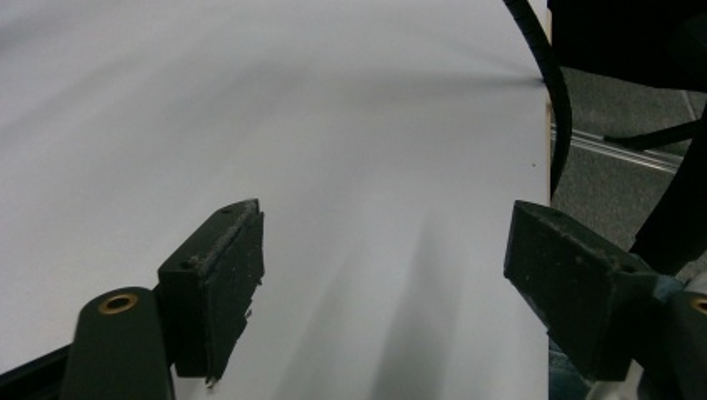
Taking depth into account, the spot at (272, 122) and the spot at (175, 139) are 52mm apart.
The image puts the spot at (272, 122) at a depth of 205mm.
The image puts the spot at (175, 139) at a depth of 191mm.
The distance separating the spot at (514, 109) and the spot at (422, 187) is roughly 95mm.
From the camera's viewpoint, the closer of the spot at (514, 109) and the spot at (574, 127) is the spot at (514, 109).
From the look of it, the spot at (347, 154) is 194mm from the camera.
